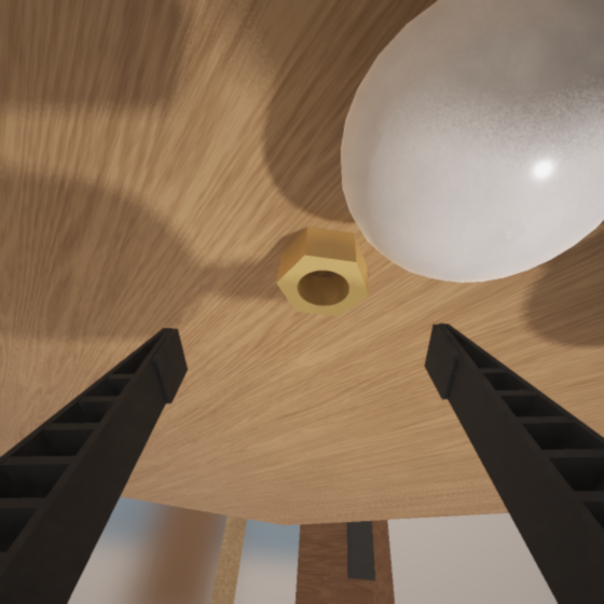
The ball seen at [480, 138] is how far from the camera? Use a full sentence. As far as I can tell, the ball seen at [480, 138] is 46 millimeters from the camera.
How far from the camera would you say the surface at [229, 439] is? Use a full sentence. The camera is separated from the surface at [229, 439] by 336 millimeters.
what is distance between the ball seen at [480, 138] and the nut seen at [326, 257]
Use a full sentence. From the ball seen at [480, 138] to the nut seen at [326, 257] it is 68 millimeters.
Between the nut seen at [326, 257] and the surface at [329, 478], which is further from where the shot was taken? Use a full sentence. Of the pair the surface at [329, 478] and the nut seen at [326, 257], the one farther out is the surface at [329, 478].
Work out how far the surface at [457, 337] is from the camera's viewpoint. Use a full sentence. In camera coordinates, the surface at [457, 337] has a depth of 96 millimeters.
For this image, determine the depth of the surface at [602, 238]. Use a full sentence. As far as I can tell, the surface at [602, 238] is 116 millimeters from the camera.
